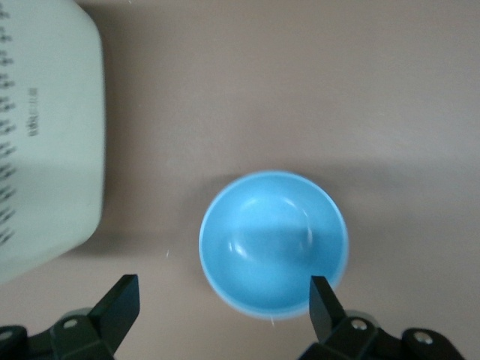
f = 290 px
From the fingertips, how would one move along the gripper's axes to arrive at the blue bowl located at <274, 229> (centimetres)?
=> 4.2 cm right, 0.4 cm up, 13.2 cm forward
